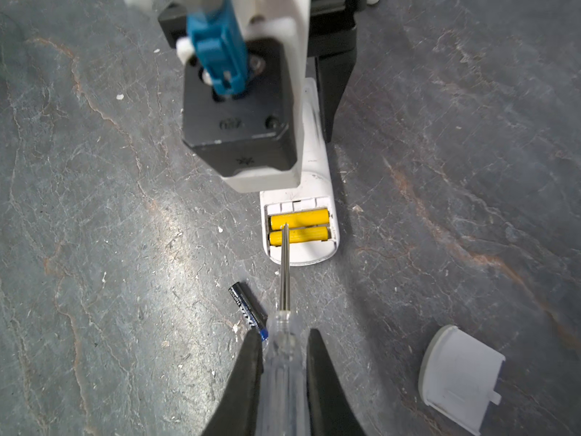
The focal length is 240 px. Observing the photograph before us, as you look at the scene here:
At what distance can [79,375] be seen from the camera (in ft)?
0.612

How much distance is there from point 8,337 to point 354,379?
276 millimetres

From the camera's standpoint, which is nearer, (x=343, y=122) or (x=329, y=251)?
(x=329, y=251)

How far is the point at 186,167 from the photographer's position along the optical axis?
21.6cm

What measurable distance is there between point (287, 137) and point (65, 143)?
281 millimetres

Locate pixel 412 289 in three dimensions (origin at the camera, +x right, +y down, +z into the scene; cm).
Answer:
(8.7, 4.7, 18.0)

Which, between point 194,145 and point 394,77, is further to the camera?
point 394,77

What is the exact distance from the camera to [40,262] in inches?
8.23

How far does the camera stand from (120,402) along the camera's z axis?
18.0 centimetres

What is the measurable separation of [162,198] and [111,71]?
153 millimetres

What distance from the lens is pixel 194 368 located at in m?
0.181

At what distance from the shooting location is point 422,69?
0.708ft

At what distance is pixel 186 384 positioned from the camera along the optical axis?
0.179m

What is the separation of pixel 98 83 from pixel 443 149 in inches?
13.30

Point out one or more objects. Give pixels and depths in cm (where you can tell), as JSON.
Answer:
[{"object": "white battery cover", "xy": [460, 377], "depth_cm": 16.4}, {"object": "clear-handled screwdriver", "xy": [283, 377]}]

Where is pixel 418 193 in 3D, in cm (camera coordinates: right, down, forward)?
(10.0, -1.8, 19.3)

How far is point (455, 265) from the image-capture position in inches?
7.10

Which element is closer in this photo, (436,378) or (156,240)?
(436,378)
